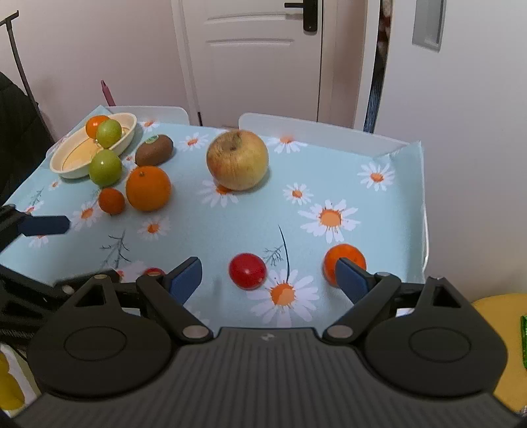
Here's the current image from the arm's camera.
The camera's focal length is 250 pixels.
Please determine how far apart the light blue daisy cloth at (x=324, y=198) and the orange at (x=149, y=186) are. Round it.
20 cm
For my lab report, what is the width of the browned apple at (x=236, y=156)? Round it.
7 cm
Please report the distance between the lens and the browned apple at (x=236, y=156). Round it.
26 cm
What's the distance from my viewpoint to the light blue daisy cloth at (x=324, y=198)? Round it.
28 cm
